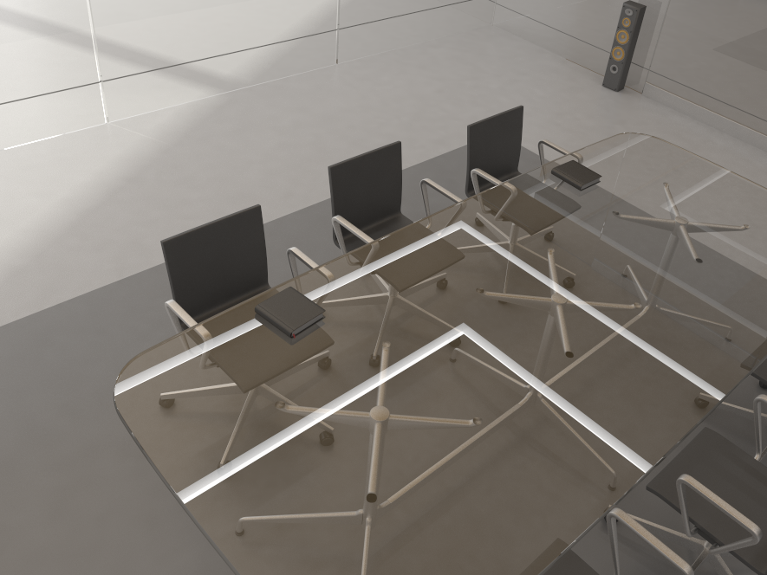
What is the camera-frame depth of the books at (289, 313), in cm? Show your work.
Edges: (255, 308), (324, 312)
Actual size across the line of sight ~ 24.0 cm
Size in pixels = sqrt((324 - 255)**2 + (312 - 308)**2) = 69 px
Focal length ~ 770 px
Depth = focal length * actual size / size in pixels = 770 * 24.0 / 69 = 267.8 cm
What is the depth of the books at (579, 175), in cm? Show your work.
Edges: (550, 170), (601, 176)
Actual size across the line of sight ~ 24.0 cm
Size in pixels = sqrt((601 - 550)**2 + (176 - 170)**2) = 51 px
Depth = focal length * actual size / size in pixels = 770 * 24.0 / 51 = 362.4 cm
